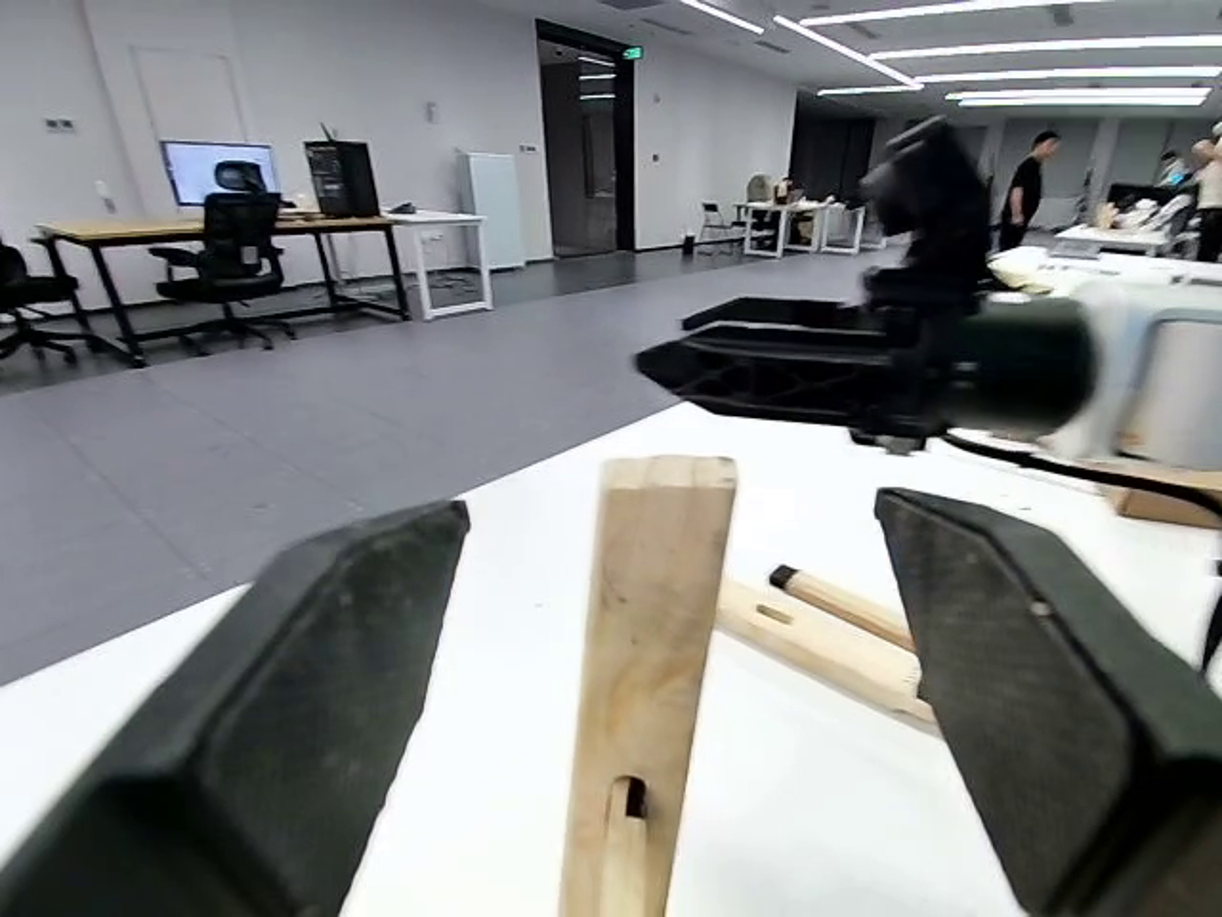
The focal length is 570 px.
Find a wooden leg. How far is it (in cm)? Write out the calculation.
Pixel: (663, 514)
Opposite edges: (582, 681), (700, 693)
Apparent span = √((700 - 582)² + (693 - 681)²) = 119 px
Real span ≈ 2.5 cm
Depth = focal length × real span / apparent span = 570 × 2.5 / 119 = 12.0 cm
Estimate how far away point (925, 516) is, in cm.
8.1
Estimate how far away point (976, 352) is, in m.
0.190
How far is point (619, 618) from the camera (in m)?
0.117
